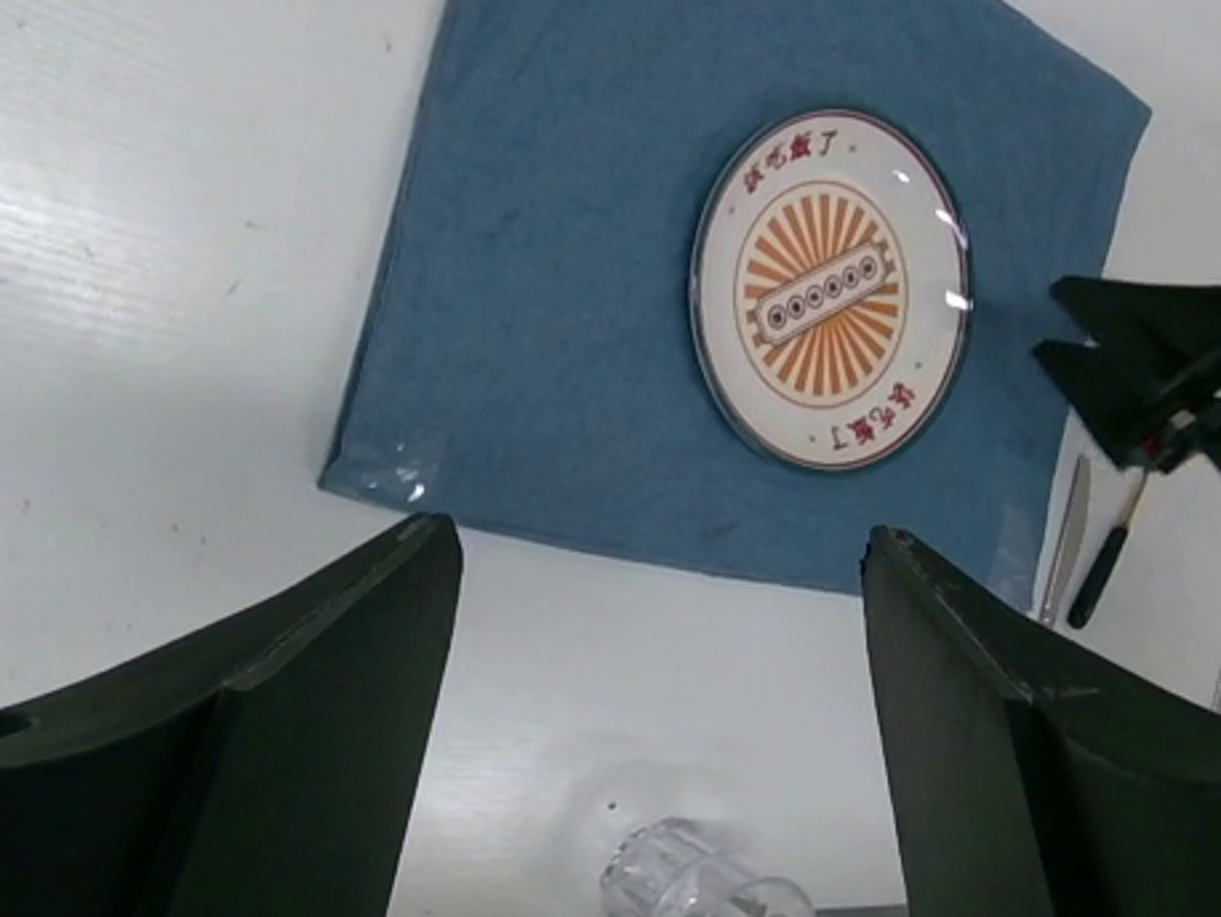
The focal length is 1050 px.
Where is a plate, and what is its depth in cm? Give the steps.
Position in the image: (830, 267)
Endpoints: (830, 110), (830, 470)
Apparent size = 470 - 110 = 360 px
True size ≈ 19.4 cm
Depth = focal length * true size / apparent size = 1050 * 19.4 / 360 = 56.6 cm
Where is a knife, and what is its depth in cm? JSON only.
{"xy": [1073, 529], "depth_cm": 73.2}
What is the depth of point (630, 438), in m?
0.517
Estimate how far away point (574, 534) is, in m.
0.507
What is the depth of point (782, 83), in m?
0.550
